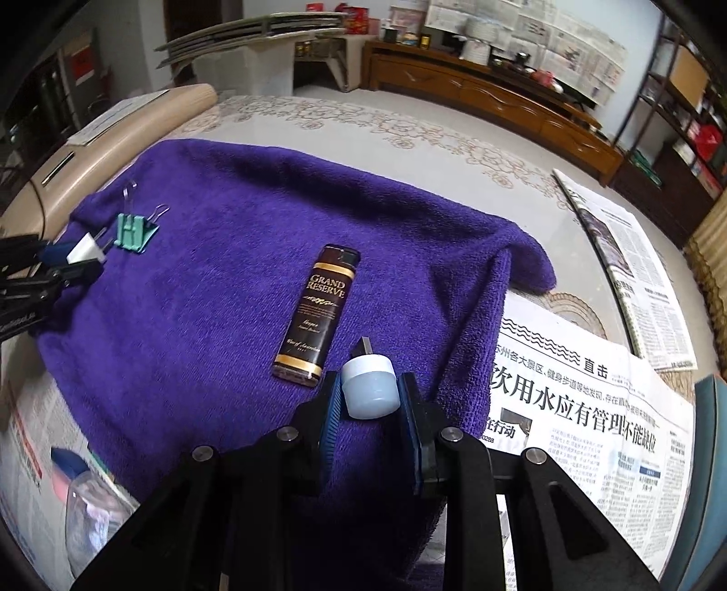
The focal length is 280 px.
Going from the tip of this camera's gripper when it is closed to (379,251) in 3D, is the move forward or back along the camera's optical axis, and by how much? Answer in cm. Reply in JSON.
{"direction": "forward", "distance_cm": 3.9}

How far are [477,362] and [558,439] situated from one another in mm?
87

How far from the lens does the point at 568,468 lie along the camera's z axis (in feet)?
0.369

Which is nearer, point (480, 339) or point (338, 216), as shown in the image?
point (480, 339)

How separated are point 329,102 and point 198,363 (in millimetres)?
382

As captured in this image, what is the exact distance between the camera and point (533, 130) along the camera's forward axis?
49.79 inches

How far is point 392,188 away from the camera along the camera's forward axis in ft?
0.516

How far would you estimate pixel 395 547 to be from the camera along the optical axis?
0.283ft

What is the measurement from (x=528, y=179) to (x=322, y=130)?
0.241 meters

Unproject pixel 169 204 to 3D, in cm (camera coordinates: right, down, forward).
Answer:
(-17.0, -9.0, 18.2)

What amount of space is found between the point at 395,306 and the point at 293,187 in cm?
11.2

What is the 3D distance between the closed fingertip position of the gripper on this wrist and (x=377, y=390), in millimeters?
23

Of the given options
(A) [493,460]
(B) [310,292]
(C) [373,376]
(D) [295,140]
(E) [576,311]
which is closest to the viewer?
(A) [493,460]

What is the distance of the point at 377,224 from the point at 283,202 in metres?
0.072

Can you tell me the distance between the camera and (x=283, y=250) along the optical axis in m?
0.164

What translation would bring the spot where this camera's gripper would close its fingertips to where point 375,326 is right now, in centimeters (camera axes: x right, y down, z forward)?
(0.2, -2.8, 1.5)

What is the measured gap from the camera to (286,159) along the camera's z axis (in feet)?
0.556

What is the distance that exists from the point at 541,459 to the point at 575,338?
13.8cm

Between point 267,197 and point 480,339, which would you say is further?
point 267,197

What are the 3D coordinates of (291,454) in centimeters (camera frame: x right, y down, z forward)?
(-2.1, 4.0, 6.8)

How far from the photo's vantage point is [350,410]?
11.1 cm

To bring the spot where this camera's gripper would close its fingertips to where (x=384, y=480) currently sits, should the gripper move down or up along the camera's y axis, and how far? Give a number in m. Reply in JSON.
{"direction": "down", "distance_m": 0.037}

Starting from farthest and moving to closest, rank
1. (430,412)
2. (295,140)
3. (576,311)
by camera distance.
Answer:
(295,140) > (576,311) > (430,412)

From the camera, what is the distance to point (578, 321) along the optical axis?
165mm

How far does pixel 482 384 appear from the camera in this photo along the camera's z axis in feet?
0.327

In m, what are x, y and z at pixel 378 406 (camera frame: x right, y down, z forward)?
(0.004, 0.038, 0.107)
